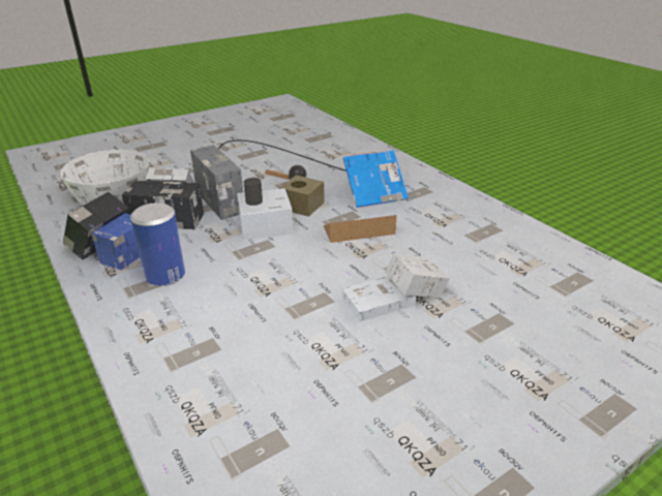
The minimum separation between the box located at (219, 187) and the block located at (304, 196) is 0.07 metres.
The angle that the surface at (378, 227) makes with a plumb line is 0 degrees.
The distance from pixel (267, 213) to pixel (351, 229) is 0.15 metres.
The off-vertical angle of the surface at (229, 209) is 0 degrees.
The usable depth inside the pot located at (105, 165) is 0.07 metres.
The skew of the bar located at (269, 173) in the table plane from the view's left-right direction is 29 degrees.
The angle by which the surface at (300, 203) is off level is 90 degrees.
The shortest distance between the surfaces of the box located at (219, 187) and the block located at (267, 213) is 0.01 metres.
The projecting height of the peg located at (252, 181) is 0.04 metres.
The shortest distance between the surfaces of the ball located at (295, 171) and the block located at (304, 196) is 0.05 metres.
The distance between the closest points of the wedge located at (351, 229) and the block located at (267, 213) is 0.06 metres.
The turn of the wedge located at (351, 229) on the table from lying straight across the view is 13 degrees.
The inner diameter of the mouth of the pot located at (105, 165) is 0.17 metres.
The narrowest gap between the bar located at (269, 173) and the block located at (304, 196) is 0.08 metres.
